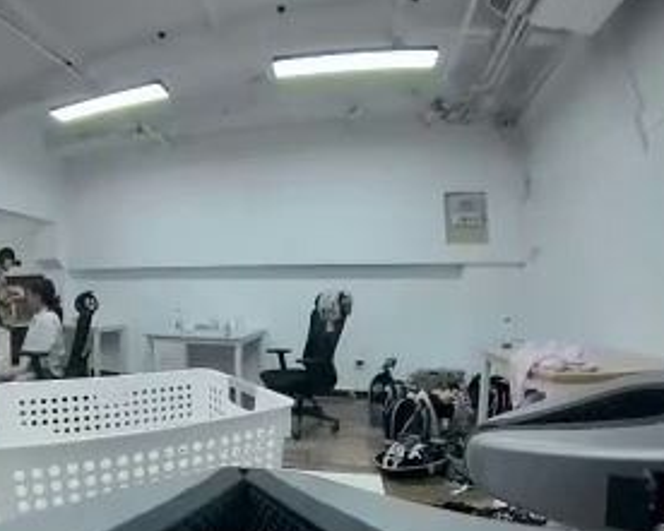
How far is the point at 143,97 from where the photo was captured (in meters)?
2.74

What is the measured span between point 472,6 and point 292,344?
140.34 inches

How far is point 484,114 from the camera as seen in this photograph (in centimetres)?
412.3

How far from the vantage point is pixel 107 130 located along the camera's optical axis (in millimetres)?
3789

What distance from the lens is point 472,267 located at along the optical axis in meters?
4.11

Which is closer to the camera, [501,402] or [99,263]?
[501,402]

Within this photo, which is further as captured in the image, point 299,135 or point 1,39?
point 299,135

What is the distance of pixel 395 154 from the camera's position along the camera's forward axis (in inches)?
164.36

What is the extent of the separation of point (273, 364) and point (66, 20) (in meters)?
4.09

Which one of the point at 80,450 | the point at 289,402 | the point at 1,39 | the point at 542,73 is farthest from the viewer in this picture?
the point at 542,73

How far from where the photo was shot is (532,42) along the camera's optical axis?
2951 millimetres

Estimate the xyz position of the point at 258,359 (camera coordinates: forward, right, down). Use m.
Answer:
(4.058, -0.826, 1.094)

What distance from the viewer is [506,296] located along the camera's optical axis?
406.8cm

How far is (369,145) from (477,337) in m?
2.46

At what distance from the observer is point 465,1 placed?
2780mm

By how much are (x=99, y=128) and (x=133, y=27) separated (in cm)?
167.8

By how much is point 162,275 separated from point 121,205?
1121 millimetres

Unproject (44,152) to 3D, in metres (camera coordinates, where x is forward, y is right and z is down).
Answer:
(3.786, -3.737, -1.632)

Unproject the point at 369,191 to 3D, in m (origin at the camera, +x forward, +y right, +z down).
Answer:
(4.147, 0.429, -0.836)

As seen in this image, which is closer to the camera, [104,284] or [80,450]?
[80,450]

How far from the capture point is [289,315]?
161.65 inches

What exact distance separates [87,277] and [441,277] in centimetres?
450.5

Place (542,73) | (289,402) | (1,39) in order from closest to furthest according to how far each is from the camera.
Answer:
(289,402) < (1,39) < (542,73)
